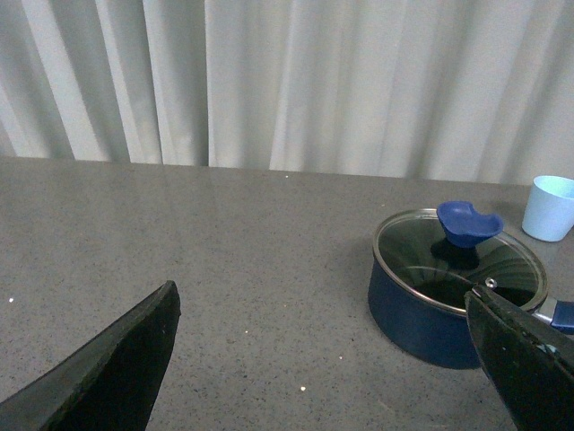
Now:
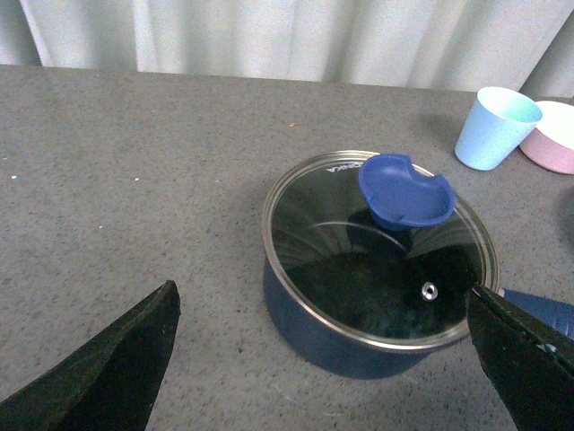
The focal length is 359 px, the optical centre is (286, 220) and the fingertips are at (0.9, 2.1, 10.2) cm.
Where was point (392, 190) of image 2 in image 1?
[459, 220]
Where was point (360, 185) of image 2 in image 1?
[437, 222]
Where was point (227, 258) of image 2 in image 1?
[340, 284]
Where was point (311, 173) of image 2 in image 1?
[402, 221]
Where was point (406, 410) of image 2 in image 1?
[486, 395]
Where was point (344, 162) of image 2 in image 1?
[426, 215]
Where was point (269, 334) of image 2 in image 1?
[373, 332]
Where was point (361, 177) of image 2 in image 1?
[438, 214]
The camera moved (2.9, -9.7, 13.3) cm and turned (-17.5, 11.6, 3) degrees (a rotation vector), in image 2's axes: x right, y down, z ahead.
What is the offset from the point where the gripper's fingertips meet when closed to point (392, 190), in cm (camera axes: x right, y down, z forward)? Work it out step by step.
In image 1: (459, 220)
Lens distortion: small
Without the rotation = (459, 220) rotated by (17.5, -11.6, -3) degrees = (379, 104)
Disparity in y = 104 − 190 = -86 px
Pixels from centre = 104 − 220 = -116 px
Depth = (focal length × move down − pixels from centre × move ahead) ÷ disparity = (359 × (-9.7) − (-116) × 13.3) ÷ (-86) = (-3482.3 − (-1542.8)) ÷ (-86) = -1939.5 ÷ (-86) = 22.6 cm
Right of the camera = (x − centre x) × depth ÷ focal length = (392 − 286) × 22.6 ÷ 359 = 6.7 cm
Down from the camera = (y − centre y) × depth ÷ focal length = (190 − 220) × 22.6 ÷ 359 = -1.9 cm
From the fingertips = (right, down, depth) − fingertips = (6.7, -1.9, 22.6) − (0.9, 2.1, 10.2) = (5.8, -4.0, 12.4) cm
If I closed now, would that point be between the fingertips? no
